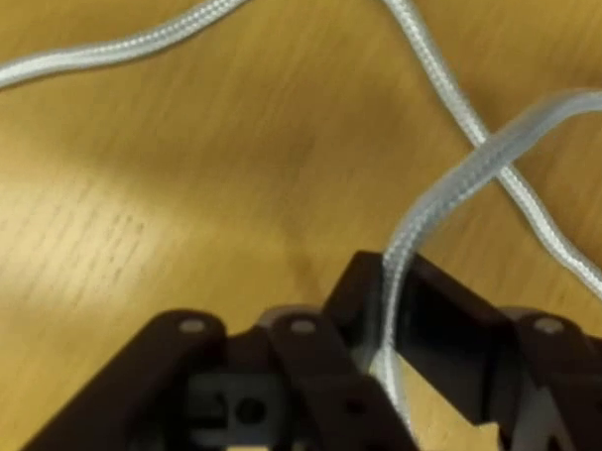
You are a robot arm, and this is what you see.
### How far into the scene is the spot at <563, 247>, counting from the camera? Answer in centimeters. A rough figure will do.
23

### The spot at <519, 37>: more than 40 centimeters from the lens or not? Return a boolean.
False

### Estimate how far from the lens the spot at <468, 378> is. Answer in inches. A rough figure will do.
5

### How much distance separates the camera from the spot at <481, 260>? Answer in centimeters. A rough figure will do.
23

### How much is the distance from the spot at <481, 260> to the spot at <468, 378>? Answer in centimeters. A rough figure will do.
11

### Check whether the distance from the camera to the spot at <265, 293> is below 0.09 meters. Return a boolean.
False

